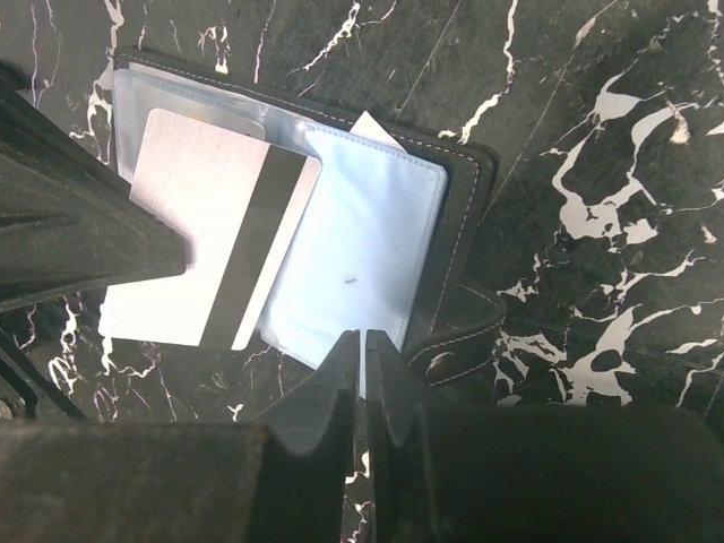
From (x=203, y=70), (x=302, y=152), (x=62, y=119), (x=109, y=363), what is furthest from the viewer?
(x=109, y=363)

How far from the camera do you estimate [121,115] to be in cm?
18.4

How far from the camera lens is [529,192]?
0.14 metres

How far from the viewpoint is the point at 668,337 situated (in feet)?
0.44

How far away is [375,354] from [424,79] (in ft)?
0.27

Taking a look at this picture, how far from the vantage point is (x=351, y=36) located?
5.88 inches

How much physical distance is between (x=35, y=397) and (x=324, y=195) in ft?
1.14

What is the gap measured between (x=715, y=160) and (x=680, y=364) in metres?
0.06

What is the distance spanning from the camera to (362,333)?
17.6 cm

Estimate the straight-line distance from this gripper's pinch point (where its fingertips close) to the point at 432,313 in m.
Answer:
0.03

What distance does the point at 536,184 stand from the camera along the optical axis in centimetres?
13.8

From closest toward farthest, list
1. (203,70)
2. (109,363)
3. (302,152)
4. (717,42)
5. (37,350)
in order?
1. (717,42)
2. (302,152)
3. (203,70)
4. (109,363)
5. (37,350)

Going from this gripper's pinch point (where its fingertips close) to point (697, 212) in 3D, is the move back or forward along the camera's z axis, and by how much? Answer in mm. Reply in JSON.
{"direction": "back", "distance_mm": 28}

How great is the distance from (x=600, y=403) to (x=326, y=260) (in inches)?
3.96

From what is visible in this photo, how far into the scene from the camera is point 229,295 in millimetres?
179

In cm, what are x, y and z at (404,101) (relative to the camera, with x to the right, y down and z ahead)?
(1.3, -5.1, 14.8)

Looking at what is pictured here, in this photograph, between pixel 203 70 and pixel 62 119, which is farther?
pixel 62 119

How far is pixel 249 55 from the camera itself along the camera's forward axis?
0.558 feet

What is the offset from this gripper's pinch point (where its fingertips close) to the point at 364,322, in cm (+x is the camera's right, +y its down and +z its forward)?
(0.1, -0.2, 2.6)

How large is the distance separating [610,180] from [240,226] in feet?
0.37

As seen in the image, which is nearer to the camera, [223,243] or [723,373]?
[723,373]

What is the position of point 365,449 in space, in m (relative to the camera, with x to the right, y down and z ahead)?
(0.002, 0.078, 0.214)

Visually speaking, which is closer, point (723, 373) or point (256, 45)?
point (723, 373)

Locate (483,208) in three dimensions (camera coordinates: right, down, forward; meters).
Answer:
(0.037, -0.019, 0.148)

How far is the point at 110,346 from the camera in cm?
29.3

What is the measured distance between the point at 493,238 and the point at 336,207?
2.03 inches

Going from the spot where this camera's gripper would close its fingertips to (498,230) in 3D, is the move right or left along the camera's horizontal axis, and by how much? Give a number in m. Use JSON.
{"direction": "right", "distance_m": 0.041}
